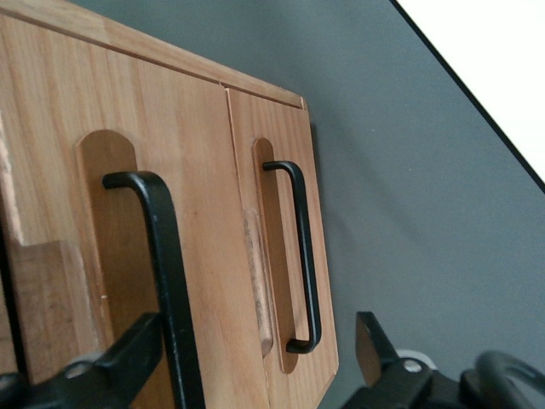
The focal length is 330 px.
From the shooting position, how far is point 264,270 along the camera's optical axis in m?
0.271

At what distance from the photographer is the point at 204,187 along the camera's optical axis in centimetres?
21.6

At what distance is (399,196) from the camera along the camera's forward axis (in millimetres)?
362

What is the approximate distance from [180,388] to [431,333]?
320 mm

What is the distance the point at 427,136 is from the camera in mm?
339

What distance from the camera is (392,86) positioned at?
0.349 metres

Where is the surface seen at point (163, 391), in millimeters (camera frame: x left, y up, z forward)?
(54, -89, 156)

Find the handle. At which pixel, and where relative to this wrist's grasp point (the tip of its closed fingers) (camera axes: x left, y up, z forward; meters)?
[170, 281], offset (0.036, 0.020, -0.015)

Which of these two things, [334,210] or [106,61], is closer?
[106,61]

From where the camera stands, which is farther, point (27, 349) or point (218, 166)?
point (218, 166)

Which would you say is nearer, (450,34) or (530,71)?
(530,71)

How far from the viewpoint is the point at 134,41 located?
0.586 ft

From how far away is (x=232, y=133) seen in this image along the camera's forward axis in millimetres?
249

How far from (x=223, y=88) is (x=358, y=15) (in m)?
0.207

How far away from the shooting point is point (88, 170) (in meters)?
0.147

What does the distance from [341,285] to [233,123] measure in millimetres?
257

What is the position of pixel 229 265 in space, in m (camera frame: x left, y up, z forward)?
(0.033, -0.042, 0.230)

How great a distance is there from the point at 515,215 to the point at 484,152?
6.7cm
